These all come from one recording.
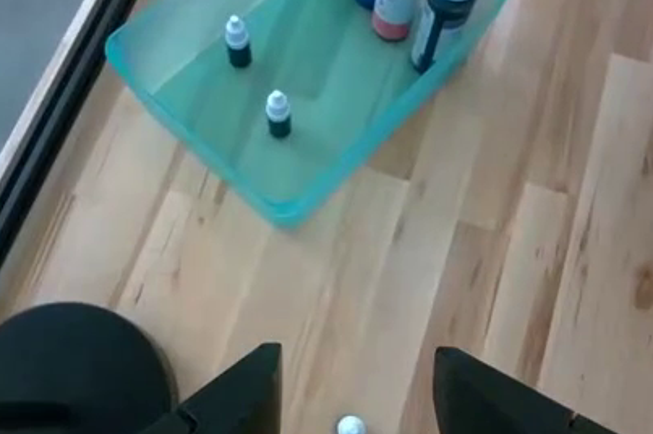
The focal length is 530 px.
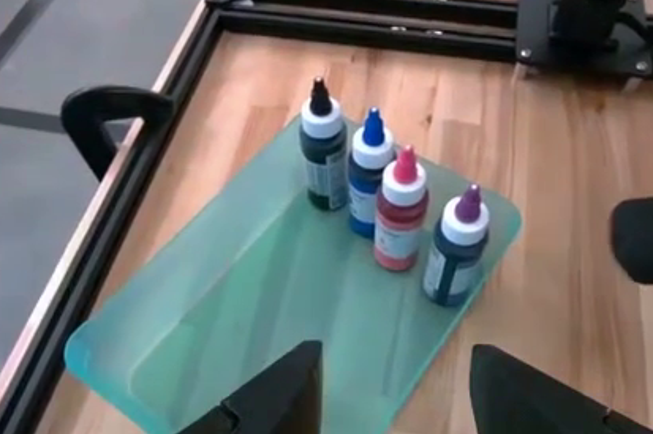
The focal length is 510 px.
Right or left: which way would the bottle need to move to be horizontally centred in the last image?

left

